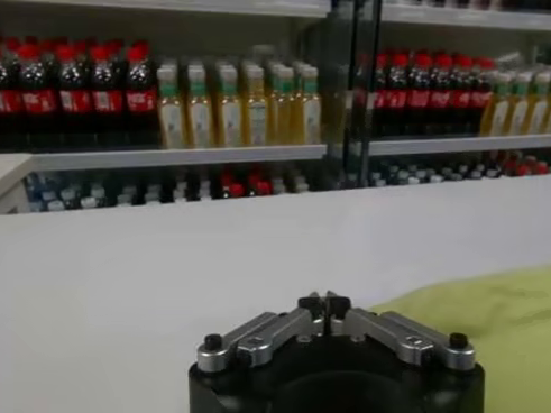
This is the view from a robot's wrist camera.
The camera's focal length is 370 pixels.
Say the depth of the surface at (486, 47). Give it in centimetres.
Answer: 137.3
delta depth the surface at (202, 179) vs the surface at (372, 99)? Give it in centimetres.
Answer: 27.0
Camera distance of the surface at (529, 72)? Give it in centimetres.
Answer: 114.4
What is the distance between the camera and the surface at (428, 71)? Give it in centimetres.
Answer: 103.7
What's the distance to the surface at (69, 366) from the camera position? Give it in centimetres.
Answer: 25.3
Depth reading at the surface at (122, 346)? Give it in centimetres.
Answer: 26.8
